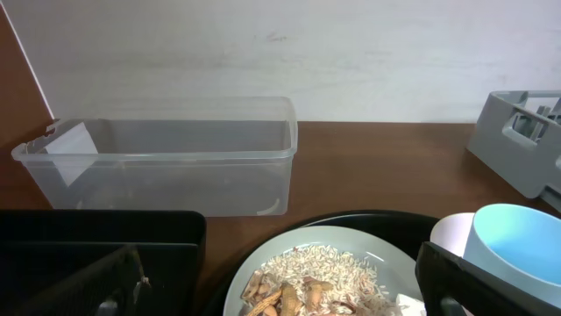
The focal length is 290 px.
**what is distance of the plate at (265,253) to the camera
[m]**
0.291 metres

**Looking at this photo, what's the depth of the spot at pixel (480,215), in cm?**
23.3 centimetres

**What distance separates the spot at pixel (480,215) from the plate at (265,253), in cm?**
19.7 centimetres

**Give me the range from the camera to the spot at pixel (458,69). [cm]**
56.1 centimetres

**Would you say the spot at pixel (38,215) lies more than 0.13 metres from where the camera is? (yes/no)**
yes

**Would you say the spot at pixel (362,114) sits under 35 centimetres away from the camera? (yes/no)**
no

